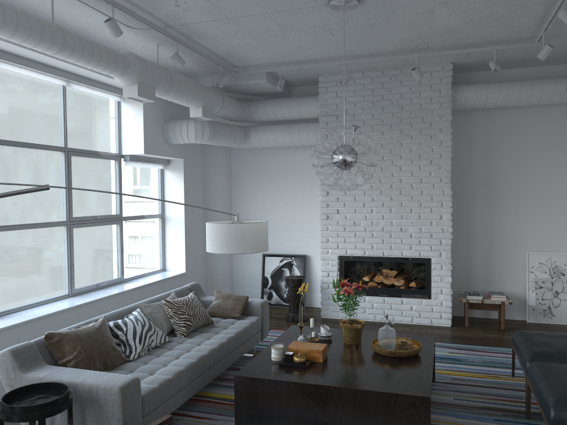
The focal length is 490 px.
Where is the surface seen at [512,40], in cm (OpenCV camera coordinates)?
(238, -179, 510)

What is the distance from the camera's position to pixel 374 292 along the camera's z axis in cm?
632

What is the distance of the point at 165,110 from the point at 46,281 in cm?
1832

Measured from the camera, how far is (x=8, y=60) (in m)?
4.33

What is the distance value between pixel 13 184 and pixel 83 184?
75.9 feet

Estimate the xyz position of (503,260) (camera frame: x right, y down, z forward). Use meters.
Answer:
(2.86, 0.63, 6.37)

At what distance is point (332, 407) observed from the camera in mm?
3188

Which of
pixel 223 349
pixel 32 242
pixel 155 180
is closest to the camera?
pixel 223 349

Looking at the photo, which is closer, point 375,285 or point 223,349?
point 223,349

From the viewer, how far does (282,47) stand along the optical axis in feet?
17.3

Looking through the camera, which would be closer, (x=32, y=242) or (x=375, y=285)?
(x=375, y=285)

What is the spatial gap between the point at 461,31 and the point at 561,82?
5.67ft

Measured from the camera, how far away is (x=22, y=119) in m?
21.4

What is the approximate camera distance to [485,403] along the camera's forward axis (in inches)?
150

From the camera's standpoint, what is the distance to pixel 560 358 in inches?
140

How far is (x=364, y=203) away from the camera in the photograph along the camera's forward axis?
633cm

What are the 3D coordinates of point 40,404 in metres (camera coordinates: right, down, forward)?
(-1.31, 1.04, 2.64)

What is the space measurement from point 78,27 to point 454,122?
15.2 ft

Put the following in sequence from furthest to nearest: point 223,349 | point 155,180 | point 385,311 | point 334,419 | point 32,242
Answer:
point 155,180, point 32,242, point 385,311, point 223,349, point 334,419

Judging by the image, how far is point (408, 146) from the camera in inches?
241

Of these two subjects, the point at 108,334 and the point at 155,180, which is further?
the point at 155,180

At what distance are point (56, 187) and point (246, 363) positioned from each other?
280 centimetres

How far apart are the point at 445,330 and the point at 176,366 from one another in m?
3.56
